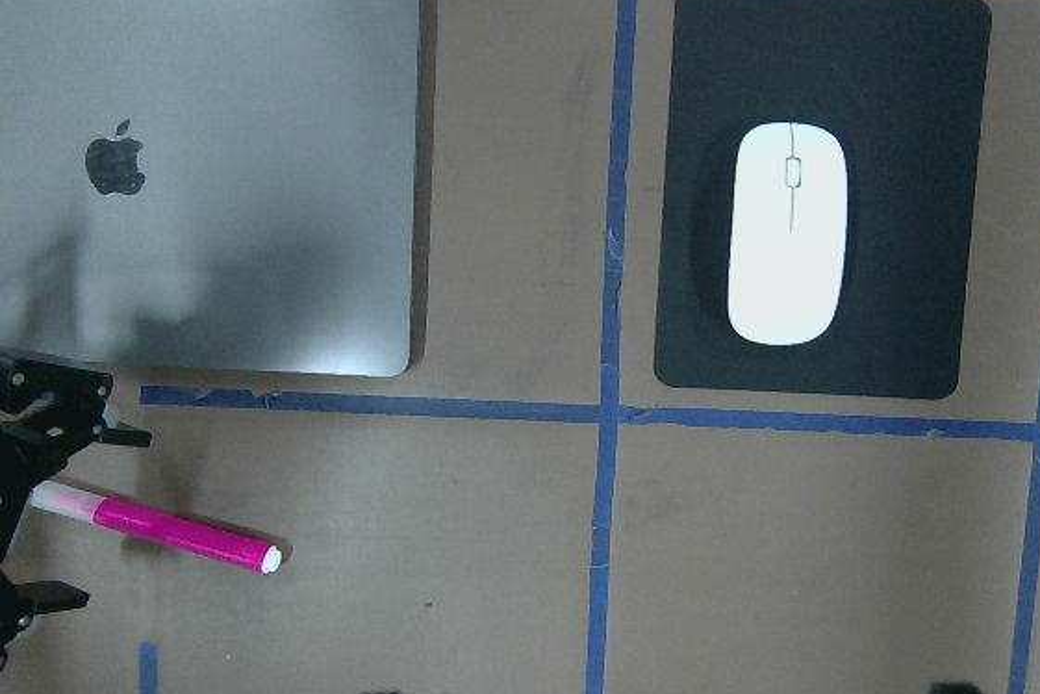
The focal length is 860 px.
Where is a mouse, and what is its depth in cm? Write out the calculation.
Location: (788, 229)
Endpoints: (780, 346), (795, 124)
Span in the image = sqrt((795 - 780)**2 + (346 - 124)**2) = 223 px
Real span ~ 11.2 cm
Distance from the camera = focal length * real span / span in the image = 860 * 11.2 / 223 = 43.2 cm
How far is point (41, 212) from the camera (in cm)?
44.1
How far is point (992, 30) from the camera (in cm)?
44.7
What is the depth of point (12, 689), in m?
0.476
